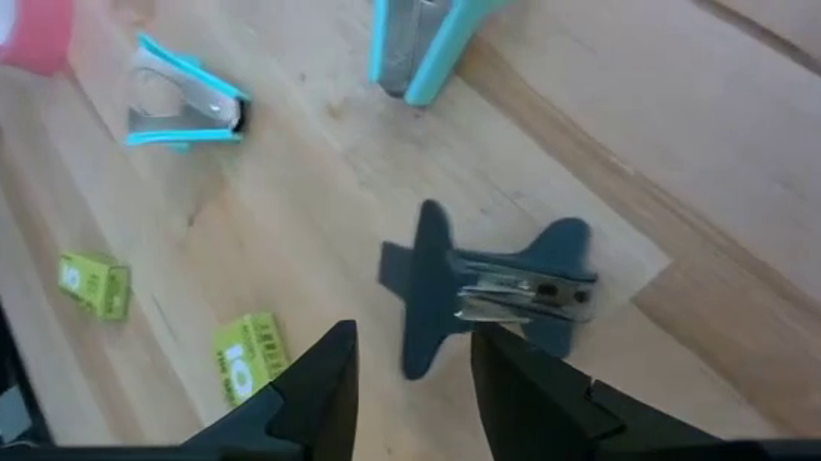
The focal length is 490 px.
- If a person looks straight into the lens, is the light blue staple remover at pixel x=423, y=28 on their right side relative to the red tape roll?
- No
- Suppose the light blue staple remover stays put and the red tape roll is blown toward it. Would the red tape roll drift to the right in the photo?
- Yes
